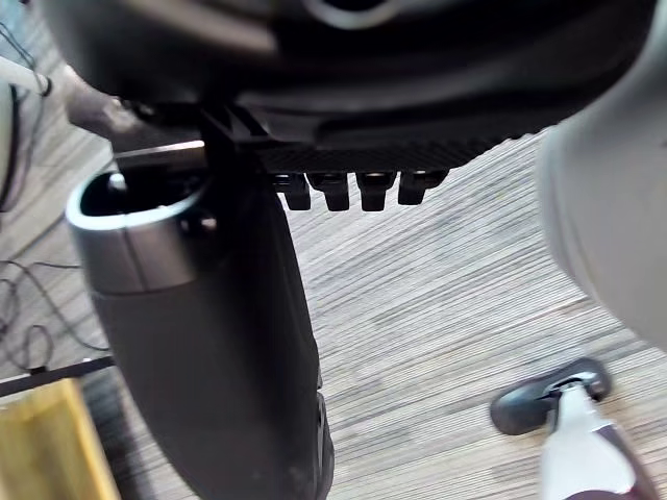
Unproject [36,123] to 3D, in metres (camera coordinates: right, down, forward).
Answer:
(-0.931, -0.408, 0.923)

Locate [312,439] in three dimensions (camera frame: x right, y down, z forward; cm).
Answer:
(-0.7, 4.5, 7.6)

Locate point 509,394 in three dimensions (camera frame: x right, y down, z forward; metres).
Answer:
(0.267, 0.220, 0.496)

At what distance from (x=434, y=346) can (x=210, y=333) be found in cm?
53.7

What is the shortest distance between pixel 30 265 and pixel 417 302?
3.684 ft

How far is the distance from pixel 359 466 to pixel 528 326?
39.2cm

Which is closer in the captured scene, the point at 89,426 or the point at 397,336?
the point at 397,336

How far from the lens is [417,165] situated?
0.227ft

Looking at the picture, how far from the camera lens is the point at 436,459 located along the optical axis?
53.2 centimetres

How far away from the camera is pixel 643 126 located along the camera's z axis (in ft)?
0.259

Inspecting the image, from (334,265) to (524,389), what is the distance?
0.372 metres

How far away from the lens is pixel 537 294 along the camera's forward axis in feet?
1.583

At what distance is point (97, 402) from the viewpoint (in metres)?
0.795

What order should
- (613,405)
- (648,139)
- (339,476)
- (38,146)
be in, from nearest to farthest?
(648,139) < (613,405) < (339,476) < (38,146)

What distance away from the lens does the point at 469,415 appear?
0.515 meters

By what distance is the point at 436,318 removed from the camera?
53.2 cm

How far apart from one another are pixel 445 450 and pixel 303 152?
611 mm

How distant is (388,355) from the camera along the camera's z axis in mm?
559

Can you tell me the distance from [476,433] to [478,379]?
9.0 centimetres

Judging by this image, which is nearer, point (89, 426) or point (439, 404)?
point (439, 404)

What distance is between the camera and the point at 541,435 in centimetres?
48.1

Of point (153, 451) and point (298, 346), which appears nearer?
point (298, 346)

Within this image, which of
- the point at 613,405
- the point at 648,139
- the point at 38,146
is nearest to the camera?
the point at 648,139
